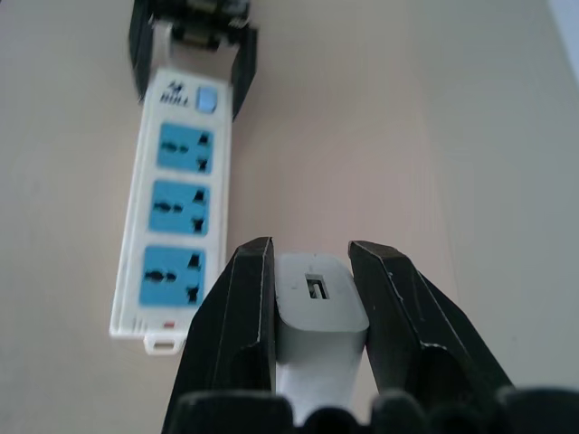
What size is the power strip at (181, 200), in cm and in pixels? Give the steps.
Physical size ≈ 19.0 cm
Opposite edges: (158, 353), (200, 75)
Apparent size = √((200 - 158)² + (353 - 75)²) = 281 px
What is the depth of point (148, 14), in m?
0.248
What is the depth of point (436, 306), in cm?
6.7
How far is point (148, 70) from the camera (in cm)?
24.6
